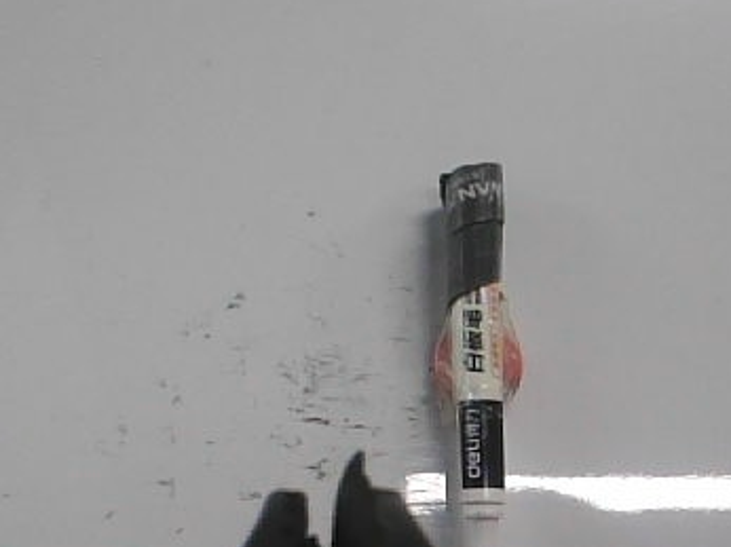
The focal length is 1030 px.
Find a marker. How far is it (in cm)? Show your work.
Position in the image: (476, 364)
Edge pixels: (457, 170), (496, 536)
Apparent size = √((496 − 457)² + (536 − 170)²) = 368 px
Physical size ≈ 11.7 cm
Depth = focal length × physical size ÷ apparent size = 1030 × 11.7 ÷ 368 = 32.7 cm
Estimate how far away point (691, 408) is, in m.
0.343
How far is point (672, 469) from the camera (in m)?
0.339
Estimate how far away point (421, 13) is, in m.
0.377
